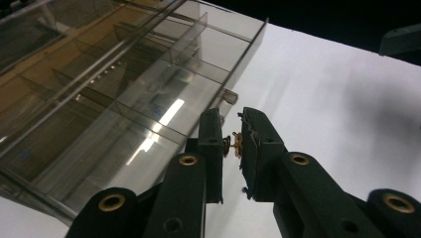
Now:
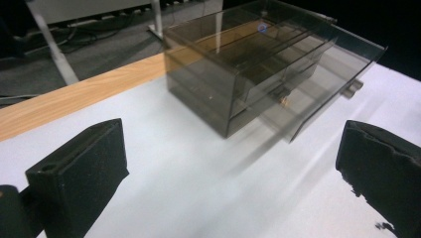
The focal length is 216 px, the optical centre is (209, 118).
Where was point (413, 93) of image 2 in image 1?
[318, 56]
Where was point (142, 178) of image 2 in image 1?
out of view
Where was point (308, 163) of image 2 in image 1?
hidden
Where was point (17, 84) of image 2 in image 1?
out of view
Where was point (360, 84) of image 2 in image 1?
[234, 97]
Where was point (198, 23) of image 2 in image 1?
out of view
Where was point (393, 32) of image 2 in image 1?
out of view
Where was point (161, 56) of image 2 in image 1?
out of view
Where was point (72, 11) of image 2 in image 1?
out of view
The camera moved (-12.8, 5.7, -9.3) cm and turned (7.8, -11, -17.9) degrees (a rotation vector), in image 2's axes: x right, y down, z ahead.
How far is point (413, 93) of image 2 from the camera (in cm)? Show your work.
In image 1: (318, 56)
Lens distortion: small
With the camera's turn undone = (318, 56) rotated by (-7.8, 11, 17.9) degrees = (384, 127)
Shift in y = 127 - 93 = 34 px
Pixels from centre = 127 - 118 = 9 px
Depth = (focal length * move down - pixels from centre * move ahead) / shift = (216 * 5.7 - 9 * (-9.3)) / 34 = (1231.2 - (-83.7)) / 34 = 1314.9 / 34 = 38.7 cm
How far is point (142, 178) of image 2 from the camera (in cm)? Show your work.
In image 1: out of view, so can't triangulate
Estimated depth ≈ 24.3 cm
